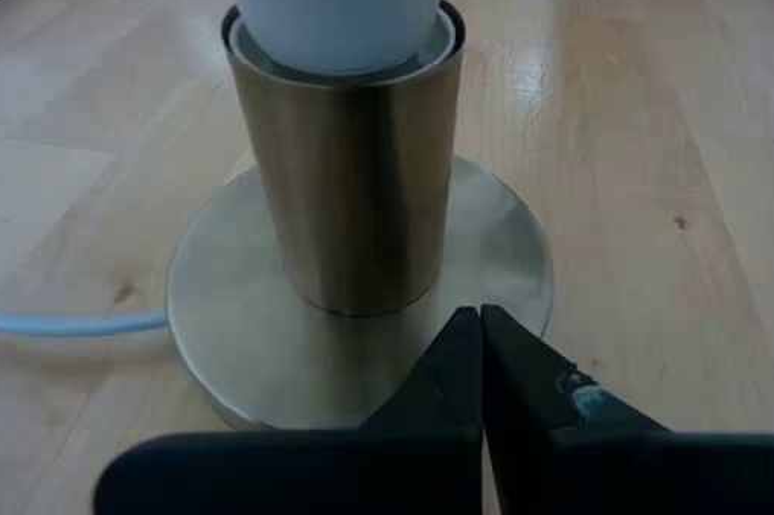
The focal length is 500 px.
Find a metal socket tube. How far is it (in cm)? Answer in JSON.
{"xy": [351, 134], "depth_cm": 8.2}
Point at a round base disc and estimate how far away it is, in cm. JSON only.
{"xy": [300, 367], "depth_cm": 11.6}
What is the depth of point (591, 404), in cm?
6.5
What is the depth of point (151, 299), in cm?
13.5
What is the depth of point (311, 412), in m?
0.111
